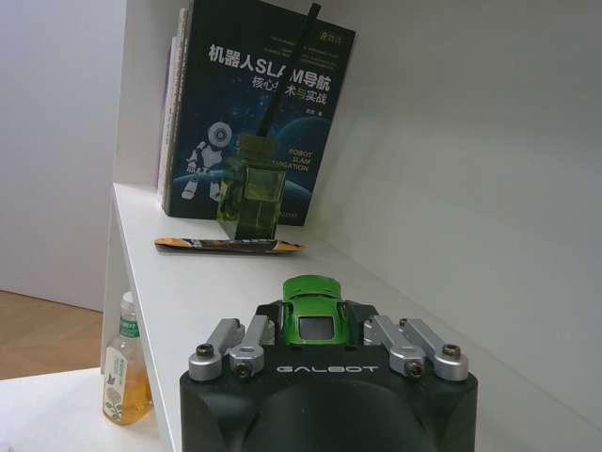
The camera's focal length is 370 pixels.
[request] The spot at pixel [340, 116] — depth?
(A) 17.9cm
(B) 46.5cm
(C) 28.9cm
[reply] (B)
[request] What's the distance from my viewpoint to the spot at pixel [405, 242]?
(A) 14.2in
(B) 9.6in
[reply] (A)
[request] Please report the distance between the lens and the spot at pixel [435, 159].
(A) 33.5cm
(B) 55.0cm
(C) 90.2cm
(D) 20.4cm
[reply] (A)
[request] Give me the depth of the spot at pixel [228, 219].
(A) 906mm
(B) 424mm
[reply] (B)
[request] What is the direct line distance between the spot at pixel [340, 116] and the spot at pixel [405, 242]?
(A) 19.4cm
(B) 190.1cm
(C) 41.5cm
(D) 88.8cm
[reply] (A)
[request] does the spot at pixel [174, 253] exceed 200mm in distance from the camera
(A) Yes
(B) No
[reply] (A)
